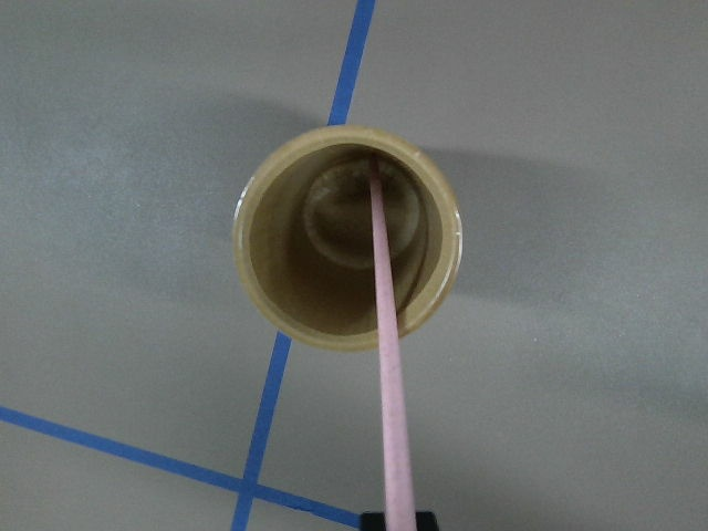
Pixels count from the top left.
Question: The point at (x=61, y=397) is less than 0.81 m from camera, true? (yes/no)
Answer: yes

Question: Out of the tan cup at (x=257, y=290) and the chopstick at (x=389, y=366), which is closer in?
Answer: chopstick

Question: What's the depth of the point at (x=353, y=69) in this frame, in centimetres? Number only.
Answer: 29.7

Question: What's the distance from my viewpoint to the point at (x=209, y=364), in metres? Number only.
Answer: 0.329

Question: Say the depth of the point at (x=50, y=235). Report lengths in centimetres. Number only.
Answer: 32.7

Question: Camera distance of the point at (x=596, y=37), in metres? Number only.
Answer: 0.284

